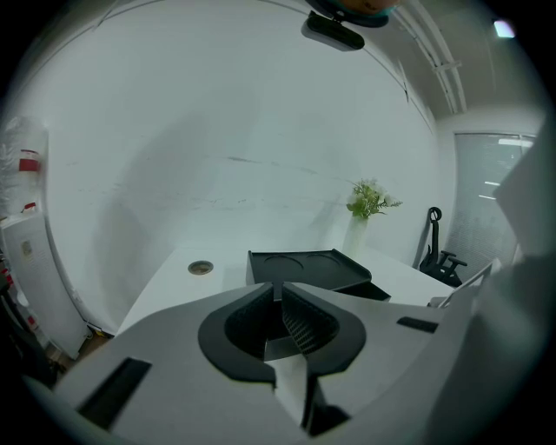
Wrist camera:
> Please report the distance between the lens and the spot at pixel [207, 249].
39 cm.
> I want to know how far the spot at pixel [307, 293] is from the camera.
8 cm.
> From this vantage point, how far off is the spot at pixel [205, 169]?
34 cm.
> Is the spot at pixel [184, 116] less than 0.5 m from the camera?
Yes.
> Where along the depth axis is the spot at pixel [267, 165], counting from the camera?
39 cm.
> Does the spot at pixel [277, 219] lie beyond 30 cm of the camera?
Yes.
